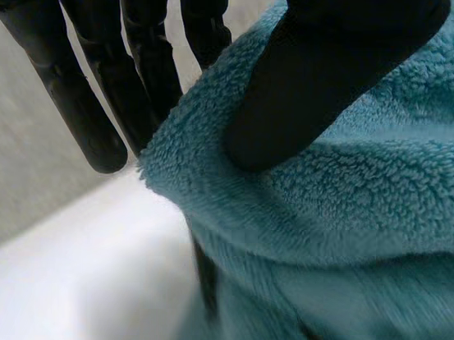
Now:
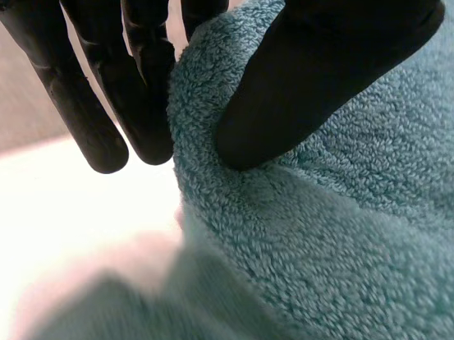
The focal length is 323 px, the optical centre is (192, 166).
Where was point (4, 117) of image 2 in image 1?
[41, 177]
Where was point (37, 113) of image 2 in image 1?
[73, 165]
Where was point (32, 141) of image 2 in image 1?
[75, 196]
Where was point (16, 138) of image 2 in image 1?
[59, 197]
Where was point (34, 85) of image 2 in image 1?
[64, 136]
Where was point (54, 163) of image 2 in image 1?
[106, 209]
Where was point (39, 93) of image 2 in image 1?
[71, 143]
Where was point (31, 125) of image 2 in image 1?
[70, 179]
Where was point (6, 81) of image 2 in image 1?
[34, 140]
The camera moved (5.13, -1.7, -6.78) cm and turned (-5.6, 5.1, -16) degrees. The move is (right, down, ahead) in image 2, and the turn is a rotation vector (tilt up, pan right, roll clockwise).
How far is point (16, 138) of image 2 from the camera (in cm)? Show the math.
Match in image 1: (59, 197)
Lens distortion: small
Corrected for the turn = (59, 197) rotated by (5.6, -5.1, 16) degrees = (25, 123)
Disparity in y = 123 - 138 = -15 px
Pixels from centre = 123 - 166 = -43 px
Depth = (focal length * move down - pixels from centre * move ahead) / disparity = (323 * (-1.7) - (-43) * (-6.78)) / (-15) = (-549.1 - 291.54) / (-15) = -840.64 / (-15) = 56.0 cm
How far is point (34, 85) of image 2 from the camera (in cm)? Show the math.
Match in image 1: (64, 136)
Lens distortion: small
Corrected for the turn = (64, 136) rotated by (5.6, -5.1, 16) degrees = (46, 62)
Disparity in y = 62 - 85 = -23 px
Pixels from centre = 62 - 166 = -104 px
Depth = (focal length * move down - pixels from centre * move ahead) / disparity = (323 * (-1.7) - (-104) * (-6.78)) / (-23) = (-549.1 - 705.12) / (-23) = -1254.22 / (-23) = 54.5 cm
